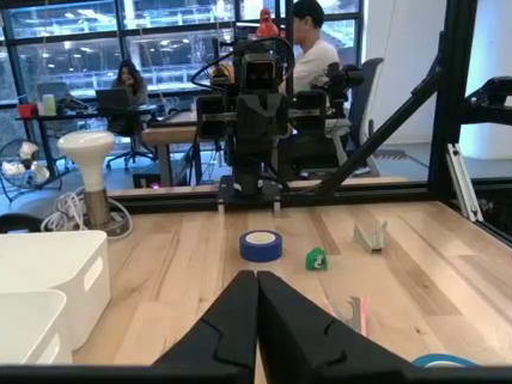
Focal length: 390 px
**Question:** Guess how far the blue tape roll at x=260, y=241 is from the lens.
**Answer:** Depth: 55.7 cm.

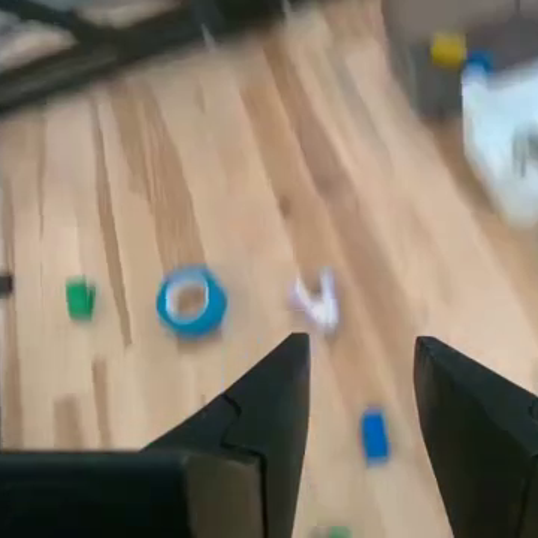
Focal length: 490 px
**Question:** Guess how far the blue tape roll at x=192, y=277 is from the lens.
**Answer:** Depth: 46.3 cm.

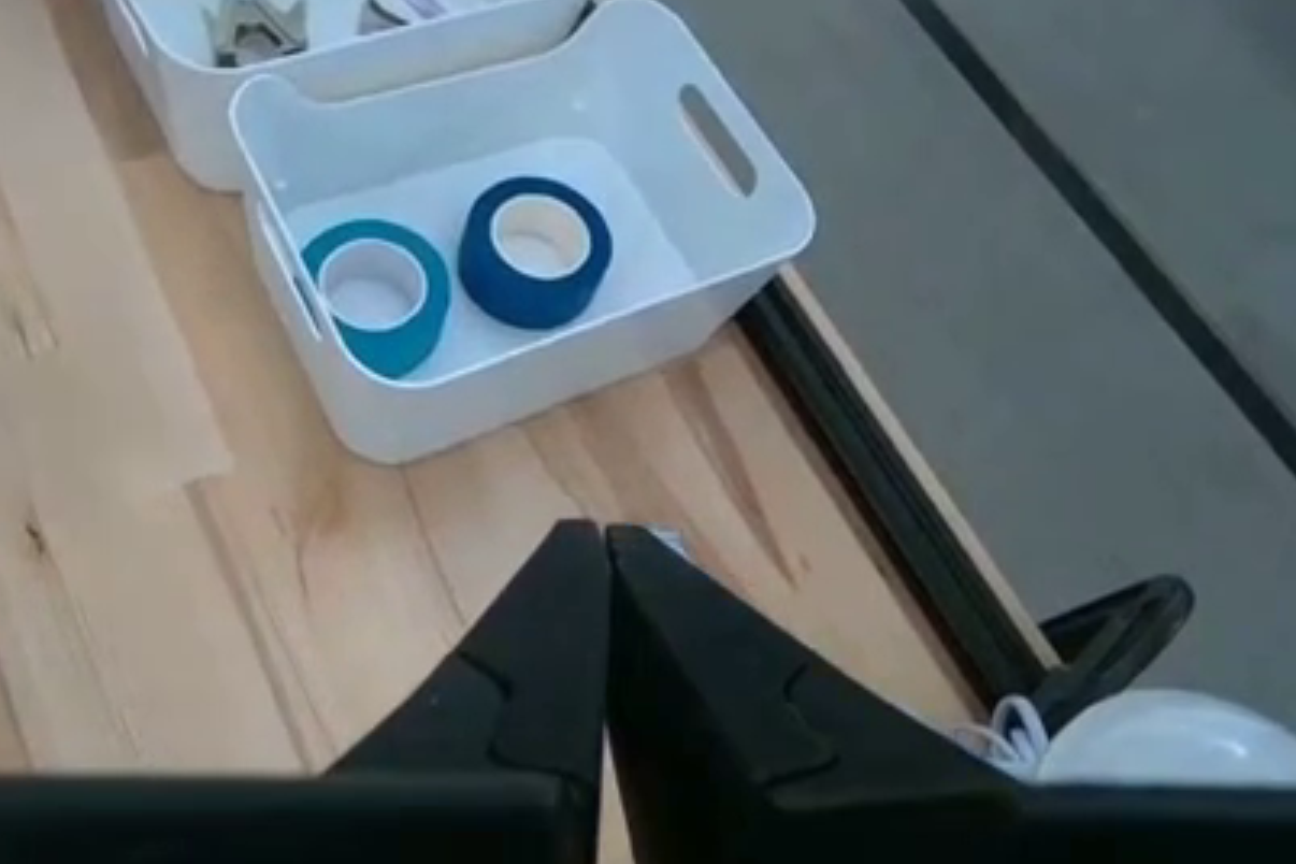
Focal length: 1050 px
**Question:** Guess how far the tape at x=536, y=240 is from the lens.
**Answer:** Depth: 44.1 cm.

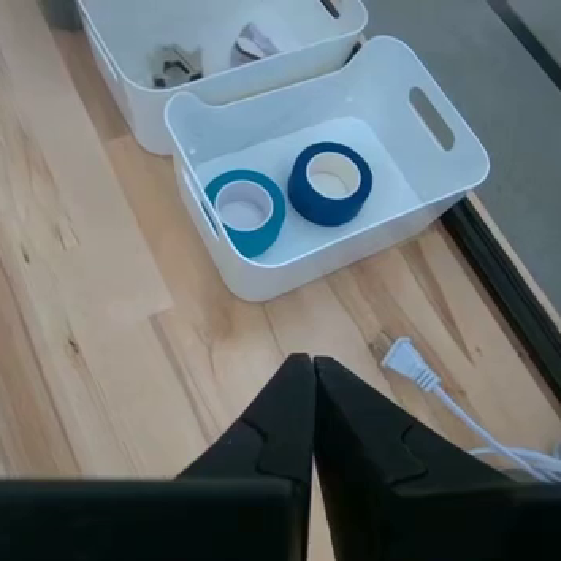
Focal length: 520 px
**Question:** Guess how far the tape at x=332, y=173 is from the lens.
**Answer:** Depth: 39.6 cm.

